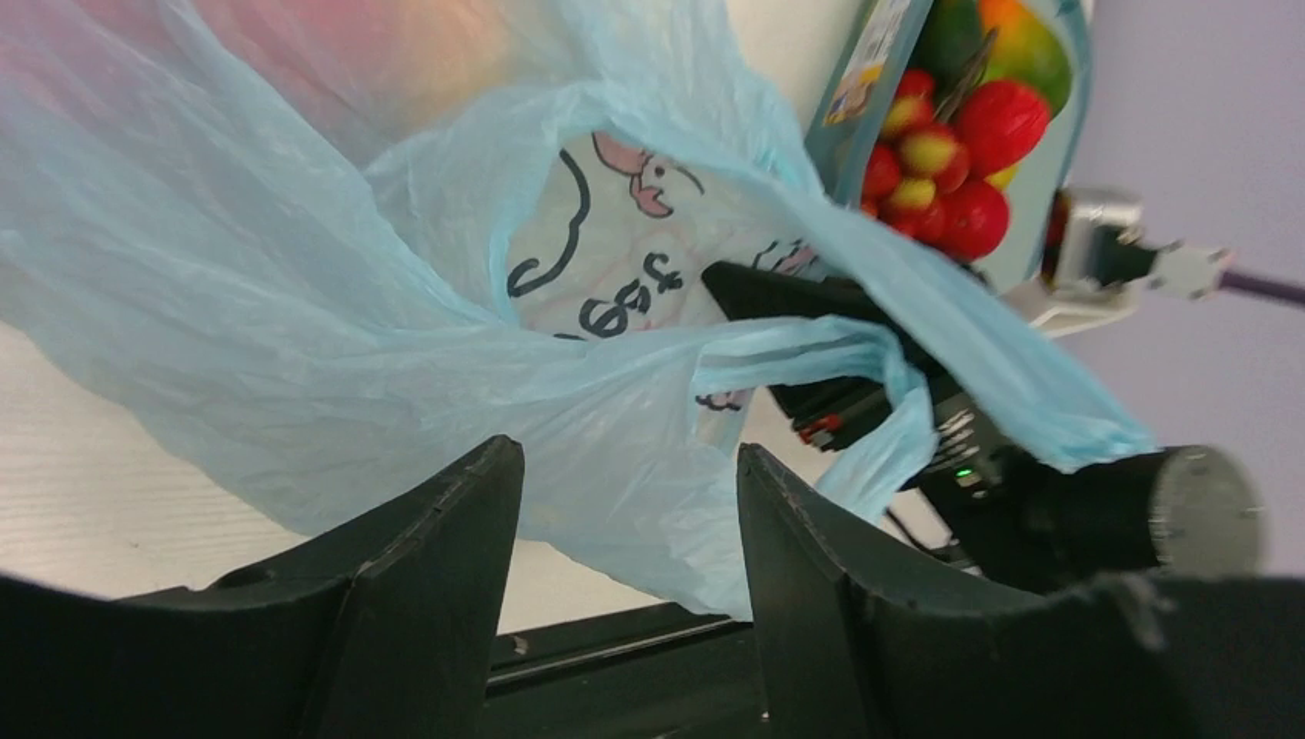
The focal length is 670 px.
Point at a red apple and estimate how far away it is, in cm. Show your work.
Pixel: (881, 180)
Edges: (876, 201), (890, 149)
Span in pixels = √((890 − 876)² + (201 − 149)²) = 54 px
Real span ≈ 3.5 cm
Distance = focal length × real span / span in pixels = 670 × 3.5 / 54 = 43.4 cm
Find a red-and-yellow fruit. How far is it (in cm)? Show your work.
Pixel: (1004, 116)
Edges: (987, 84), (1019, 160)
Span in pixels = √((1019 − 987)² + (160 − 84)²) = 82 px
Real span ≈ 6.2 cm
Distance = focal length × real span / span in pixels = 670 × 6.2 / 82 = 50.7 cm
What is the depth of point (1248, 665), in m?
0.030
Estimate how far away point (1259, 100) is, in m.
0.673
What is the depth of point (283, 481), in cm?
21.6
